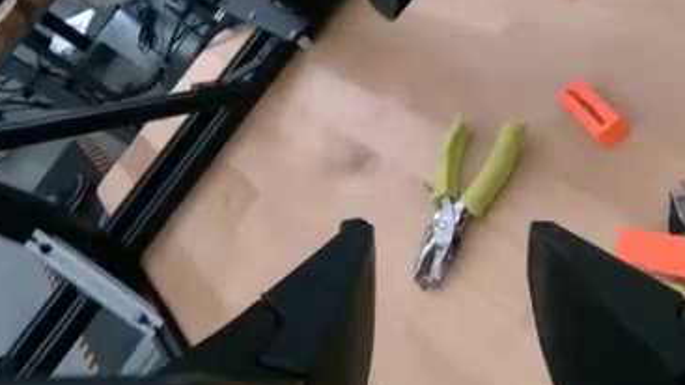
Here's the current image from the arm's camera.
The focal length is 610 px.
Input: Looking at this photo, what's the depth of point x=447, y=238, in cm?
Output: 42.6 cm
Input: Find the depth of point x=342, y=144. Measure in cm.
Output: 56.0 cm
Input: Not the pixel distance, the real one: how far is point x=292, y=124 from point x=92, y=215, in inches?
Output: 13.0 in
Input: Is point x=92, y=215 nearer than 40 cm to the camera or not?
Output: nope
